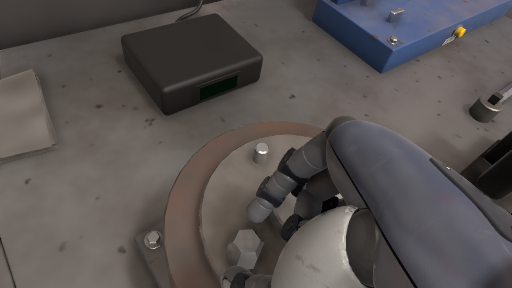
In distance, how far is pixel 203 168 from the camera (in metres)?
0.260

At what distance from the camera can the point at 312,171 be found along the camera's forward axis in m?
0.165

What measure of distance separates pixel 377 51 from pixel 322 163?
0.461 m

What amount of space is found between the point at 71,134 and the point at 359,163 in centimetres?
38.3

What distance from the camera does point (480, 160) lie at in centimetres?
43.7

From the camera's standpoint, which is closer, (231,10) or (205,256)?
(205,256)

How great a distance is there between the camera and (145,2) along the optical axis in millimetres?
558

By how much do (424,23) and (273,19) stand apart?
0.275 m

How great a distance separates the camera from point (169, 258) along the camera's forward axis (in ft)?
0.697

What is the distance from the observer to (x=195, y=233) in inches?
8.88

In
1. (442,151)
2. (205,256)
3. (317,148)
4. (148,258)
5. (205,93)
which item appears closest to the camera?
(317,148)

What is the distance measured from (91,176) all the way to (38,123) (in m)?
0.100

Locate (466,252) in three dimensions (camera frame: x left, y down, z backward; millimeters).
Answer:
(-45, 23, -71)

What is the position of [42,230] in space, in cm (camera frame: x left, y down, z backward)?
(20.7, 8.4, -31.9)

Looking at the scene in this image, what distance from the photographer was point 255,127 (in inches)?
11.62

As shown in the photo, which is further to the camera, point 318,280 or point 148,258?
point 148,258

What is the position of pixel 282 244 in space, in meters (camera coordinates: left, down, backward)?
(-0.018, 0.067, -0.219)

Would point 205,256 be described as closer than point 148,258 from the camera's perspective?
Yes

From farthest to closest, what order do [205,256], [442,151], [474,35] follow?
[474,35]
[442,151]
[205,256]

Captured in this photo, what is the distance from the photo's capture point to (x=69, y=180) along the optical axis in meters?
0.356

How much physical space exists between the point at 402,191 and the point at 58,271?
1.049 feet

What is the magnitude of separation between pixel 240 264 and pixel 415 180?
133 mm

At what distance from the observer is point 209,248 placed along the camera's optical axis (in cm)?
21.0
